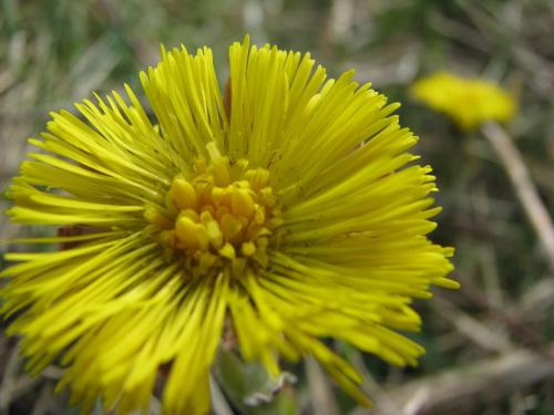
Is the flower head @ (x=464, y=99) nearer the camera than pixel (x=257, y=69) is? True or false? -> false
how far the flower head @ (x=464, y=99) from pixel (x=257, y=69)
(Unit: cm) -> 9.7cm
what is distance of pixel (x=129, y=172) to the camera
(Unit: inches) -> 4.5in
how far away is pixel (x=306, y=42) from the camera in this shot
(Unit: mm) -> 219mm
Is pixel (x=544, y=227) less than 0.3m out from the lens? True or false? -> true
